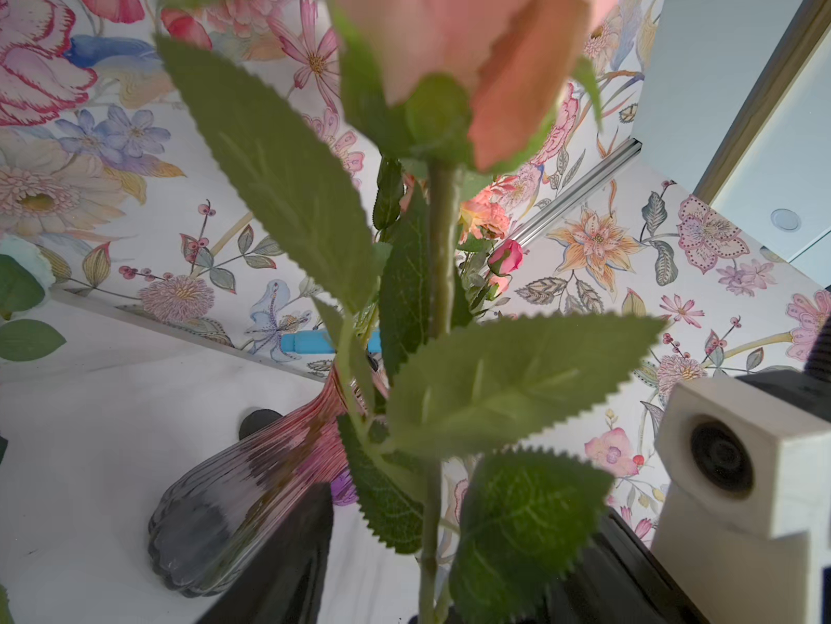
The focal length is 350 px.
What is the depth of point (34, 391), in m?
0.287
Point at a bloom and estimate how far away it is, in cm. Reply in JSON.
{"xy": [810, 319], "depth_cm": 67.8}
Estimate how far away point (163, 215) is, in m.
0.398
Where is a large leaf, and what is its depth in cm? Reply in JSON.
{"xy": [533, 505], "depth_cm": 6.2}
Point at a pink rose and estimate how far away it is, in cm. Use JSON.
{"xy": [505, 261], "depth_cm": 57.1}
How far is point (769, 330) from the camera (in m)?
0.689
